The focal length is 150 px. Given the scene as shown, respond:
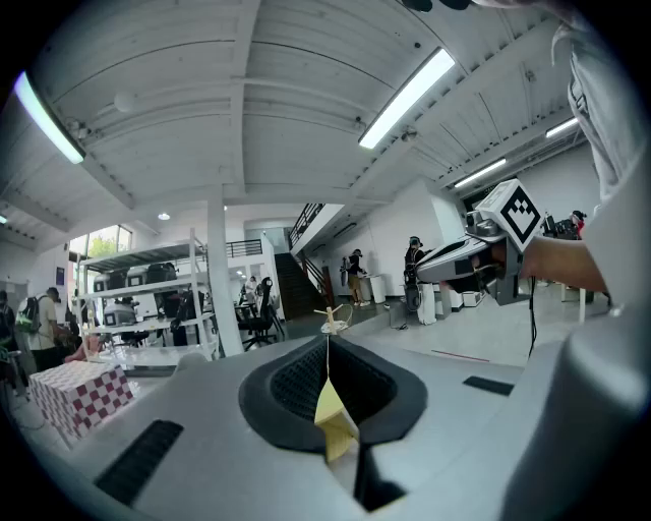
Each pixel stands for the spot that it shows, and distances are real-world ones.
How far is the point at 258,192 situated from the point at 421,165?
2.943m

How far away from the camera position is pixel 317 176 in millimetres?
2373

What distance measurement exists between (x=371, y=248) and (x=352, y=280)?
1085 millimetres

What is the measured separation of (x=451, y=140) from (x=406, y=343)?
3.301 metres

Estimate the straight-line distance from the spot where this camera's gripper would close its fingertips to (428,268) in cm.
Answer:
15.8

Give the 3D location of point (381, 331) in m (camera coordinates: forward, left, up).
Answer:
(2.634, -1.034, -1.343)

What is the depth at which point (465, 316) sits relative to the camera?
204.8 centimetres

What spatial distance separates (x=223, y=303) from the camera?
1720mm

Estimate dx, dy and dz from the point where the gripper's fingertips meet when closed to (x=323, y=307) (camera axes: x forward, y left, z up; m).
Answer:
(4.193, 0.086, -1.337)

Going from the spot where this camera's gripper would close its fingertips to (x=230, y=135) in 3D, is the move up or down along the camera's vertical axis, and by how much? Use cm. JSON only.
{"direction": "up", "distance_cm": 139.4}

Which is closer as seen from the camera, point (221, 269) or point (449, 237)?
point (221, 269)

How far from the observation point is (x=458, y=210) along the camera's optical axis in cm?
329.1

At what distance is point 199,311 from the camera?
4.114 feet

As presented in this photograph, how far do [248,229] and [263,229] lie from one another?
2.617ft

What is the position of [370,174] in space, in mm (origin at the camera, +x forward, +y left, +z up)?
(2332, -739, 1431)

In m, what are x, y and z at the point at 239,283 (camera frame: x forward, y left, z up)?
(7.420, 4.592, -1.255)

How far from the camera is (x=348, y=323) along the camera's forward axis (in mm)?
2723

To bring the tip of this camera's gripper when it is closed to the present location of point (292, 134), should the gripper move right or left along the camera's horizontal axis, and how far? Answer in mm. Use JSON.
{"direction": "left", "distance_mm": 407}

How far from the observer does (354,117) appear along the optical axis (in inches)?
53.49

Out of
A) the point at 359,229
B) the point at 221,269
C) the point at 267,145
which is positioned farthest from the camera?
the point at 359,229

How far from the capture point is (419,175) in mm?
2679

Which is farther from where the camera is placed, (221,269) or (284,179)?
(284,179)

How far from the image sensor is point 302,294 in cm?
473.0

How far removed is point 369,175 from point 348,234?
2770 millimetres

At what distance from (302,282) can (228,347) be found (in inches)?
143.05

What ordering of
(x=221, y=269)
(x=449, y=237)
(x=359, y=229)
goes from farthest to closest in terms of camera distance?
(x=359, y=229) > (x=449, y=237) > (x=221, y=269)

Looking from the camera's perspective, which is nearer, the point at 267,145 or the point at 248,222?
the point at 267,145
